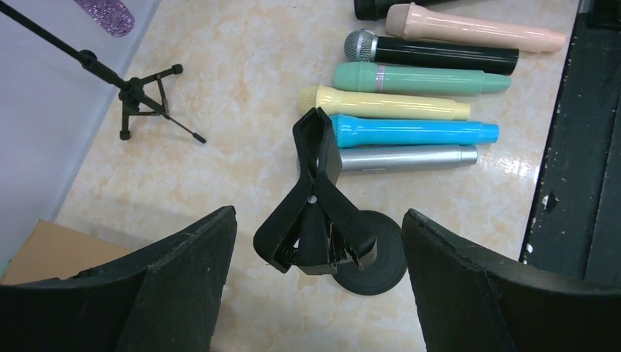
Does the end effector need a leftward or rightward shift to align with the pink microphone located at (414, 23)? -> Right.
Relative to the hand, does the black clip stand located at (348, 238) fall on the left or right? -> Right.
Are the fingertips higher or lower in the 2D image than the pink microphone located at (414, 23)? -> Lower.
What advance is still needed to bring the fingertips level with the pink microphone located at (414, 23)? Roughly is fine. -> 14in.
